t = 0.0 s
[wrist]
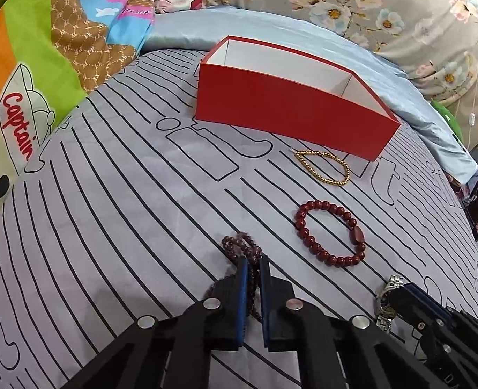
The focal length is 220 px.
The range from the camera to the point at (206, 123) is 22.0 centimetres.
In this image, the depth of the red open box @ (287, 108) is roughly 20.0 centimetres.
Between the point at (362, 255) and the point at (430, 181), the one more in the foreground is the point at (362, 255).
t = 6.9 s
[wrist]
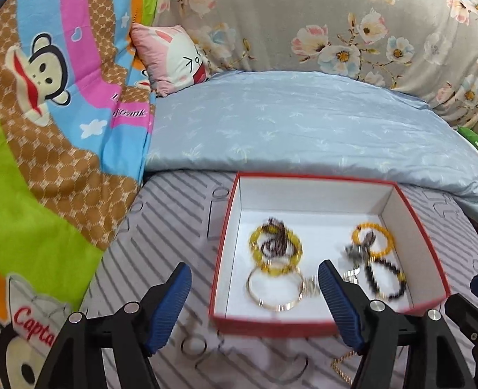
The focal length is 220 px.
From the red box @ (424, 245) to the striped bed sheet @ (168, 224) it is 33.4 centimetres.
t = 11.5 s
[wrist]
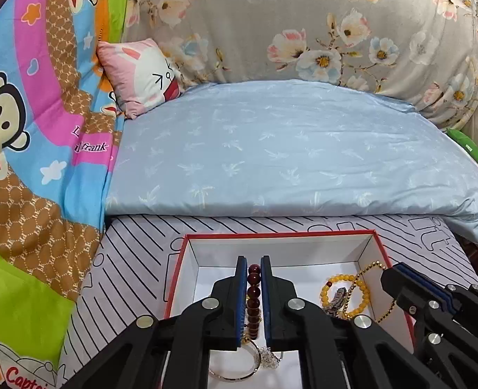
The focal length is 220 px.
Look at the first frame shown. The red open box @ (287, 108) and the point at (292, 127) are 2.5 centimetres apart.
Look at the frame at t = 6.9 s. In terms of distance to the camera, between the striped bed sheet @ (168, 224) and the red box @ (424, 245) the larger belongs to the striped bed sheet.
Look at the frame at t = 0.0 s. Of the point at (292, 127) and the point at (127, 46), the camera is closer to the point at (292, 127).
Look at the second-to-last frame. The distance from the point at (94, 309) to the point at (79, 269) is 7.0 centimetres.
